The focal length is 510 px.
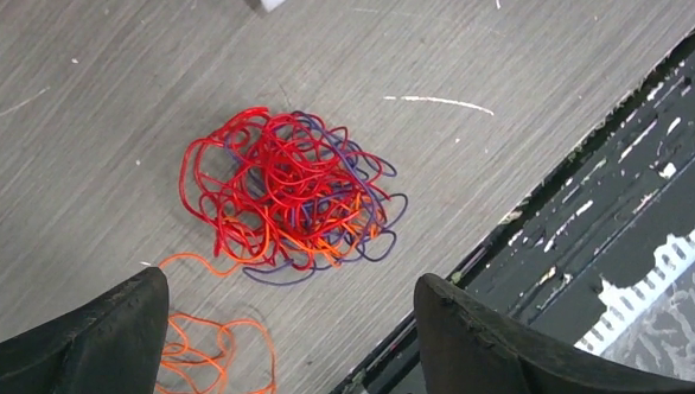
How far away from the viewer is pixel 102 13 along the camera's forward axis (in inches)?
12.11

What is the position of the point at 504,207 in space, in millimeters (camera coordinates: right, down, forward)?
(113, 8, 385)

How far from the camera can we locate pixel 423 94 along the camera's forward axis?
1.174 feet

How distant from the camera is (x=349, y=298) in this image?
37.4 centimetres

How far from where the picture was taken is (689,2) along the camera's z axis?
0.384m

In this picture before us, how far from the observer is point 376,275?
375 mm

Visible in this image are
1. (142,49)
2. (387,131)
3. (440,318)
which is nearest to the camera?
(440,318)

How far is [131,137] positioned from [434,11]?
21.6cm

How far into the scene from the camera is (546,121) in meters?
0.379

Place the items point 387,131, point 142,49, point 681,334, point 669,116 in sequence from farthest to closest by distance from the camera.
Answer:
1. point 681,334
2. point 669,116
3. point 387,131
4. point 142,49

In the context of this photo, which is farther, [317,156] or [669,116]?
[669,116]

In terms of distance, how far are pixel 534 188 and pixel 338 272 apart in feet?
0.508

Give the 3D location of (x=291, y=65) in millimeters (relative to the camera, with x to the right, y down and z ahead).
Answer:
(-38, -85, 337)

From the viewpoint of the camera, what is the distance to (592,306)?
0.411 metres

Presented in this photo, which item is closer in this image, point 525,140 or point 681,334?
point 525,140

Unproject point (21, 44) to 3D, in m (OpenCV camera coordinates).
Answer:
(-0.202, -0.095, 0.301)

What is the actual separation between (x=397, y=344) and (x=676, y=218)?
0.232 metres

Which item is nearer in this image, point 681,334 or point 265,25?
point 265,25

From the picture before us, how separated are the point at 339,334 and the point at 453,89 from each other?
192mm

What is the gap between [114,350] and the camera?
0.099 metres

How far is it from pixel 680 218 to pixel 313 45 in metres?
0.306

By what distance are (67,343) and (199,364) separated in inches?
11.78

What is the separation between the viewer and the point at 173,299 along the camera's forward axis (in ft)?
1.142
